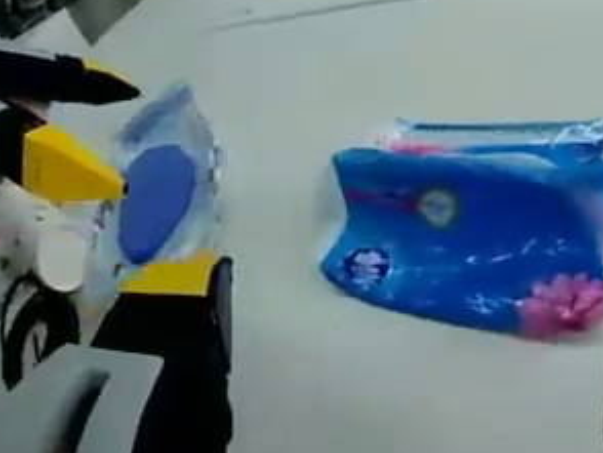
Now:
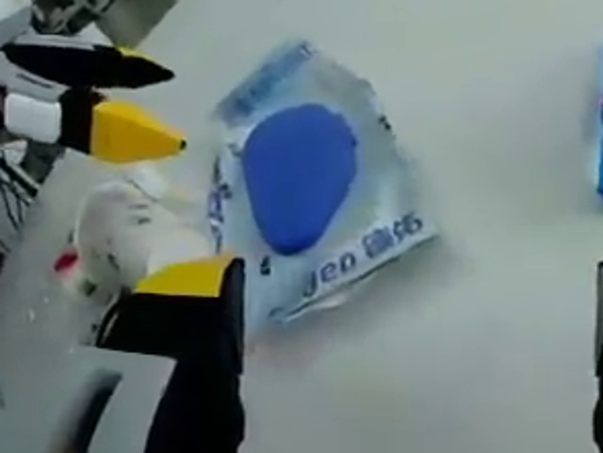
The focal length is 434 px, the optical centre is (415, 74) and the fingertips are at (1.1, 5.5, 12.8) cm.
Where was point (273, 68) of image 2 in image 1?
[160, 106]
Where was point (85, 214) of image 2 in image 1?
[5, 202]
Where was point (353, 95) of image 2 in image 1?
[203, 144]
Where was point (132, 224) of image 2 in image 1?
[32, 219]
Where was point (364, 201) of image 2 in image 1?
[180, 238]
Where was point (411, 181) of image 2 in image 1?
[211, 229]
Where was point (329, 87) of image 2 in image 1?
[193, 132]
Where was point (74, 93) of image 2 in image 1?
[10, 112]
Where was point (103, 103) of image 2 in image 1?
[37, 129]
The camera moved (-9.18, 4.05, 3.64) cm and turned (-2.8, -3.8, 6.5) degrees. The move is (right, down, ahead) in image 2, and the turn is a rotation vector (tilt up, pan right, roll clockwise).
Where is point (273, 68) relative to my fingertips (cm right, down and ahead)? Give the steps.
Match in image 1: (160, 106)
Lens distortion: too large to triangulate
Depth by eye ≈ 31.3 cm
Right of the camera ≈ -10.6 cm
Down from the camera ≈ -0.5 cm
Offset = (right, down, depth) - fingertips = (-10.6, -0.5, 31.3) - (1.1, 5.5, 12.8) = (-11.7, -6.0, 18.5) cm
Between the fingers? no
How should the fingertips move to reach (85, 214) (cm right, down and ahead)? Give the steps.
Match in image 1: (5, 202)
Lens distortion: too large to triangulate
Depth by eye ≈ 20.5 cm
Right of the camera ≈ -20.9 cm
Down from the camera ≈ 8.8 cm
Offset = (right, down, depth) - fingertips = (-20.9, 8.8, 20.5) - (1.1, 5.5, 12.8) = (-22.0, 3.3, 7.7) cm
Between the fingers? no
